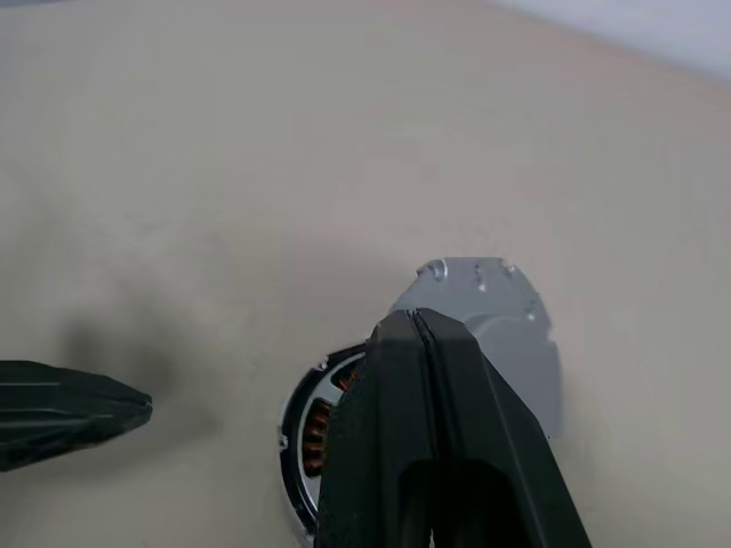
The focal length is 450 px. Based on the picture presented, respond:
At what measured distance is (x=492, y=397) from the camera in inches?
2.56

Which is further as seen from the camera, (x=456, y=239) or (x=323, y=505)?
(x=456, y=239)

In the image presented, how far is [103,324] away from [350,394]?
0.604ft

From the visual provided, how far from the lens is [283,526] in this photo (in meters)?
0.161

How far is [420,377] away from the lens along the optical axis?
0.224ft

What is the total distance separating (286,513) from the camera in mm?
164

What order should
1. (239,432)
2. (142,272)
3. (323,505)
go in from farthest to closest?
(142,272), (239,432), (323,505)

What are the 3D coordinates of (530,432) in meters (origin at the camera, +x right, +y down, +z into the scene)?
(0.024, 0.022, 0.063)

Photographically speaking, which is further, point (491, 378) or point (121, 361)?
point (121, 361)

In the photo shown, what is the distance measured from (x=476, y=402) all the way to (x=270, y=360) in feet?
0.510

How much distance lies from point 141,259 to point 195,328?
0.192 feet

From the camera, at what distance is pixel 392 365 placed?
7.0 centimetres

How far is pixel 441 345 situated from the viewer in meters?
0.073

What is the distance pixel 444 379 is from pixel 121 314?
196 mm

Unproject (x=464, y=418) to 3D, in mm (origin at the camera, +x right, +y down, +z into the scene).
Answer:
(14, 19, 61)

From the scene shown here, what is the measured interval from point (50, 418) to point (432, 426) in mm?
130

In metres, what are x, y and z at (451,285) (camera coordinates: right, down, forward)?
(0.026, 0.003, 0.129)

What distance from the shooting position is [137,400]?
5.91 inches

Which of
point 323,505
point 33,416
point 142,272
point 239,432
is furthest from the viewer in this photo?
point 142,272

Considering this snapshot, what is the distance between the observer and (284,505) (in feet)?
0.546

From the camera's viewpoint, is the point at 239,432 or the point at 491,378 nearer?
the point at 491,378

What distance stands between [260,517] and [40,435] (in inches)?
3.03

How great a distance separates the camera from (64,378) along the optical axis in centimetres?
14.6
